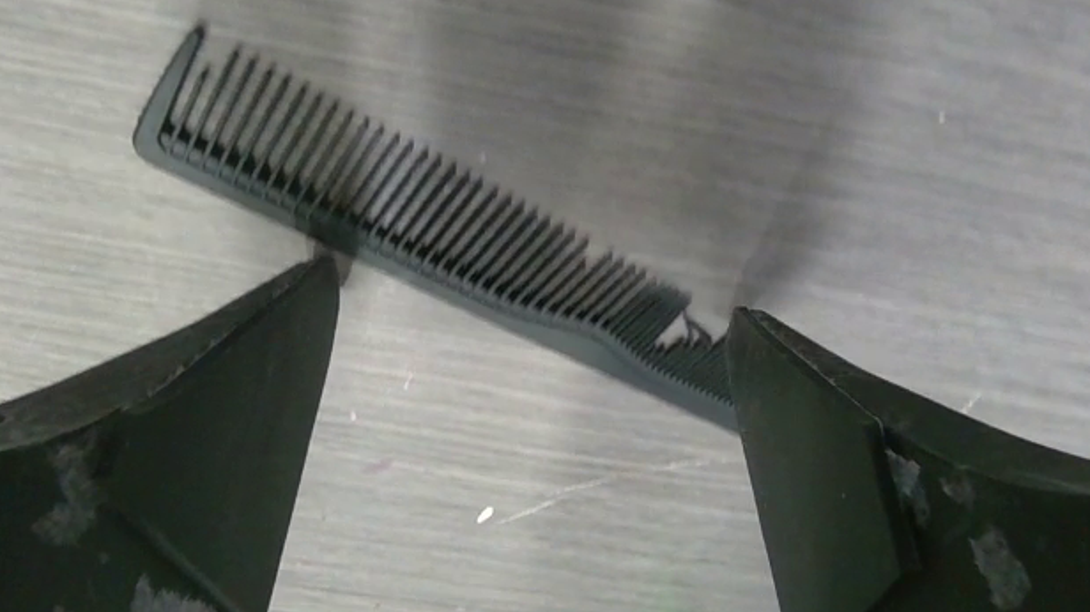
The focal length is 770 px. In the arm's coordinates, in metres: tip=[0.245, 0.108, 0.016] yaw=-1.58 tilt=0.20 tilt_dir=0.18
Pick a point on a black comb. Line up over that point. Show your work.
Black comb: at (241, 128)
Going straight down, the gripper lands at: (526, 296)
Gap right in the image ≈ -0.048 m
Gap up in the image ≈ 0.039 m
Image right, in the arm's axes = (cos(yaw), sin(yaw)) = (cos(-1.58), sin(-1.58)) = (-0.009, -1.000)
Image up, in the arm's axes = (-sin(yaw), cos(yaw)) = (1.000, -0.009)
Move = gap right · image right + gap up · image up = -0.048 · (-0.009, -1.000) + 0.039 · (1.000, -0.009) = (0.039, 0.048) m
New position = tip + move = (0.245, 0.108) + (0.039, 0.048) = (0.284, 0.156) m
Distance to move = √(0.039² + 0.048²) = 0.062 m
Already lined up (within 0.02 m)? 0.062 ≥ 0.02, so no
